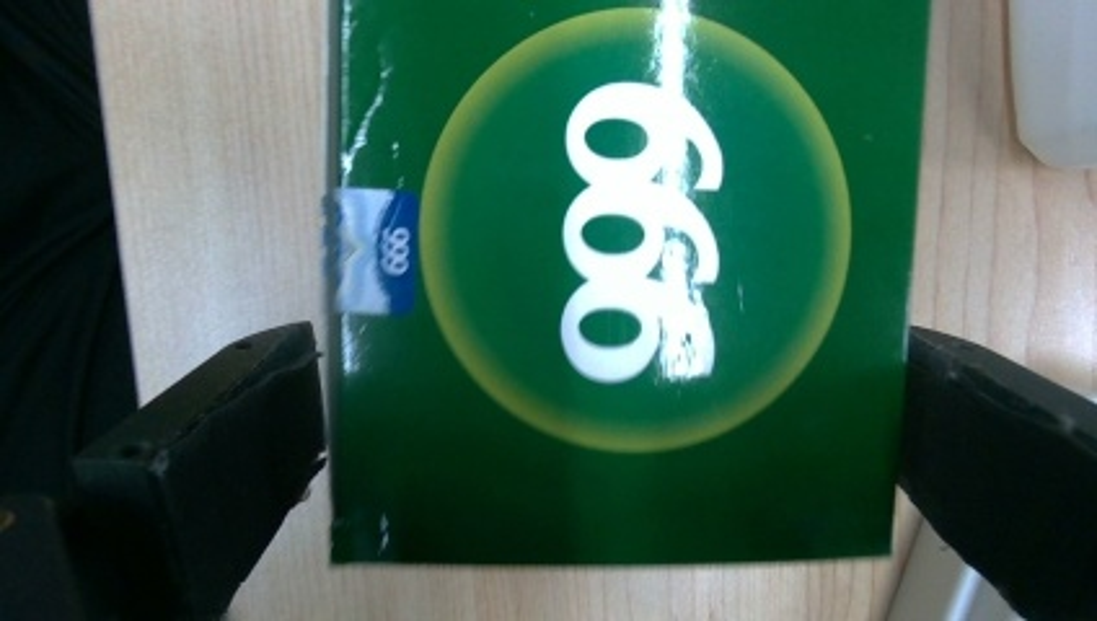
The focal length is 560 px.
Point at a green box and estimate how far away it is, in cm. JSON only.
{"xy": [627, 166], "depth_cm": 6.9}
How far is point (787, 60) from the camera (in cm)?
6.9
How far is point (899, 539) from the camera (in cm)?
15.6
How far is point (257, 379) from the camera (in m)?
0.071
